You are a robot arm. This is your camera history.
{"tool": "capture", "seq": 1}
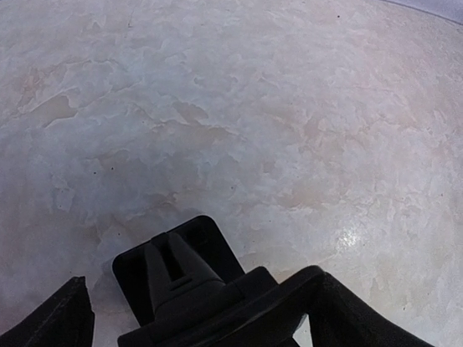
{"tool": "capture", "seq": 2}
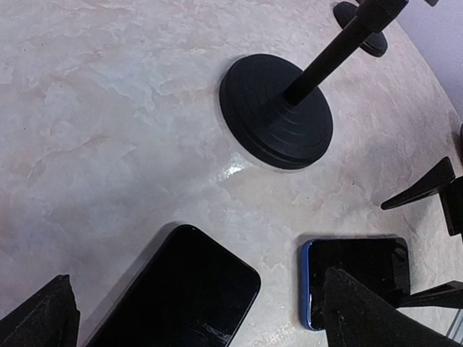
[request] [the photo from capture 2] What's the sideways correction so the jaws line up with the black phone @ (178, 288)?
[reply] 0.011 m left
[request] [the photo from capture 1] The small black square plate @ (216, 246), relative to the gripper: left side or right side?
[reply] right
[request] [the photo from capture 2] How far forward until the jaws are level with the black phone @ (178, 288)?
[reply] about 0.046 m
